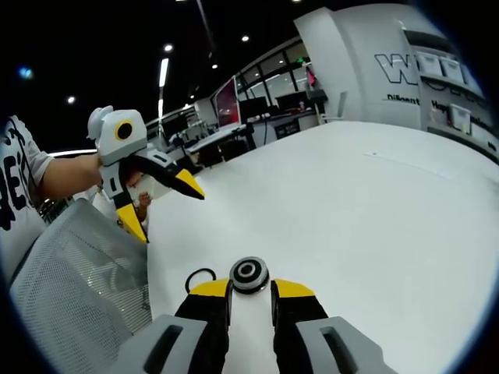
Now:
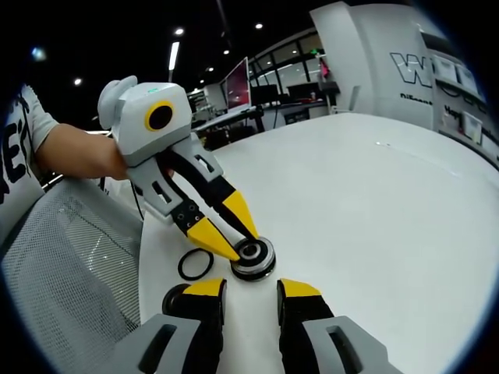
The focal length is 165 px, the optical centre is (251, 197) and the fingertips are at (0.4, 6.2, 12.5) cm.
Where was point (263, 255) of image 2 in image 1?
[257, 273]
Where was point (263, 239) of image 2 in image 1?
[258, 259]
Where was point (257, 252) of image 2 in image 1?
[252, 270]
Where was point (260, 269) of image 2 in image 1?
[255, 284]
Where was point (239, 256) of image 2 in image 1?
[237, 274]
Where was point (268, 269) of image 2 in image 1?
[263, 284]
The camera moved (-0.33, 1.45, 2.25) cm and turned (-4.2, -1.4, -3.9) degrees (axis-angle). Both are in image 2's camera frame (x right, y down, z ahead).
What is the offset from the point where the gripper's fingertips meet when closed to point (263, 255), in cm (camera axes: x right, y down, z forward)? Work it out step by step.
Same point in image 1: (257, 273)
Lens distortion: small
Without the rotation = (257, 273) rotated by (4.2, 1.4, 3.9) degrees = (256, 259)
Disparity in x = 256 - 263 = -7 px, too small to triangulate
Depth by eye ≈ 13.3 cm
Right of the camera ≈ 1.0 cm
Down from the camera ≈ 5.0 cm
Offset = (right, down, depth) - fingertips = (1.0, 5.0, 13.3) - (0.4, 6.2, 12.5) = (0.6, -1.2, 0.8) cm
Would closing now pinch that exact spot? maybe
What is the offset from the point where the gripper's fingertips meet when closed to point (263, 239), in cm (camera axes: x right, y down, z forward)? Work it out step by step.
Same point in image 1: (258, 259)
Lens distortion: small
Without the rotation = (258, 259) rotated by (4.2, 1.4, 3.9) degrees = (258, 246)
Disparity in y = 246 - 239 = 7 px, too small to triangulate
Depth by eye ≈ 14.7 cm
Right of the camera ≈ 1.1 cm
Down from the camera ≈ 3.9 cm
Offset = (right, down, depth) - fingertips = (1.1, 3.9, 14.7) - (0.4, 6.2, 12.5) = (0.7, -2.3, 2.2) cm
Would closing now pinch that exact spot? no
